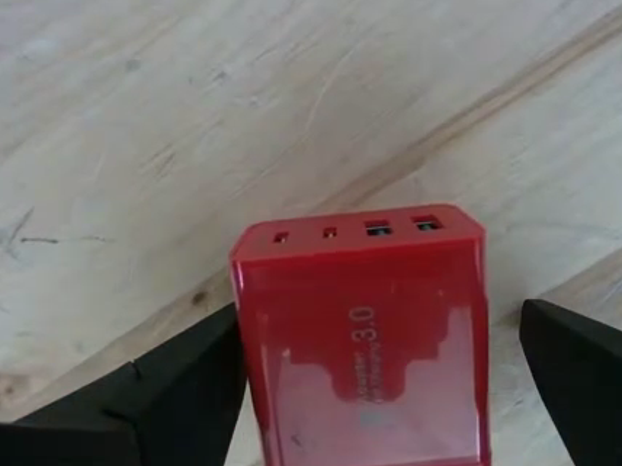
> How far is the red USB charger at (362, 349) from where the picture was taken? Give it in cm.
Roughly 8.7 cm.
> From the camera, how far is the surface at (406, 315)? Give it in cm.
About 8.5 cm from the camera.
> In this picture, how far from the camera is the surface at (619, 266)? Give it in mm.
The camera is 104 mm from the surface at (619, 266).
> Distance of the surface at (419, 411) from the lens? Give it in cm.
Looks like 9.1 cm.
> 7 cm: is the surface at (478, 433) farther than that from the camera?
Yes.
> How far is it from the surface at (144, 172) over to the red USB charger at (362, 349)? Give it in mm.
Roughly 62 mm.
